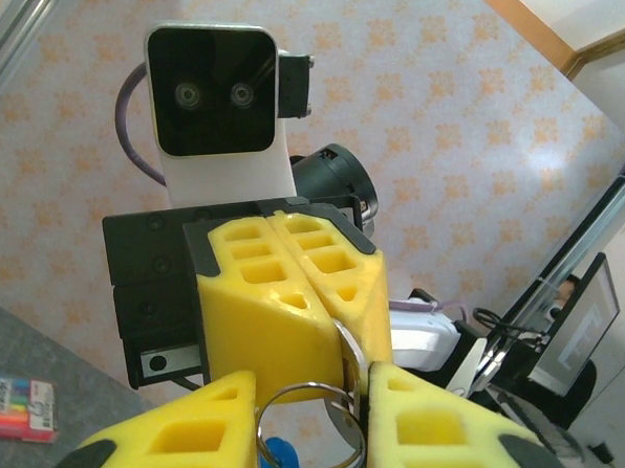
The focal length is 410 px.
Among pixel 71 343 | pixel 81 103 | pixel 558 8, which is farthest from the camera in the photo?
pixel 558 8

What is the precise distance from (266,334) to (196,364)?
0.082m

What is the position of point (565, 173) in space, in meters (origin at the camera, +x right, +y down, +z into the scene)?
(0.491, -0.118, 0.795)

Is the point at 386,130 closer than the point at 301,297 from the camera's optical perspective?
No

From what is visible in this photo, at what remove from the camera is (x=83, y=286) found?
757 mm

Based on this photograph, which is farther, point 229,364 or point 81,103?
point 81,103

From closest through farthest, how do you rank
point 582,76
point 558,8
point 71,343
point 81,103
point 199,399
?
1. point 199,399
2. point 81,103
3. point 71,343
4. point 558,8
5. point 582,76

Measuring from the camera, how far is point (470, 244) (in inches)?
31.60

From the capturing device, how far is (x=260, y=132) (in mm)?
150

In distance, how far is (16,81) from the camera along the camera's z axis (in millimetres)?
703

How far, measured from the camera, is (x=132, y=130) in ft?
2.393

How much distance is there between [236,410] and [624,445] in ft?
11.094

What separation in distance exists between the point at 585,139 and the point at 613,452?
2.682 meters

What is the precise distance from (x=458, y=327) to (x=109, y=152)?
646mm

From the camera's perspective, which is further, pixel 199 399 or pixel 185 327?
pixel 185 327

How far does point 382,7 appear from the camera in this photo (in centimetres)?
73.1

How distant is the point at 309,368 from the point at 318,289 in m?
0.018

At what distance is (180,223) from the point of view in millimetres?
144

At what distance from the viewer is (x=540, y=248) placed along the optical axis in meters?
0.813

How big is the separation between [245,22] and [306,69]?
0.651 m

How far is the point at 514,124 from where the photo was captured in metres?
0.775

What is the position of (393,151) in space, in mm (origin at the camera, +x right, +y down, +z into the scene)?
(151, -154, 768)

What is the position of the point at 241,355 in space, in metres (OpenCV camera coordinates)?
(-0.016, 0.027, 0.092)
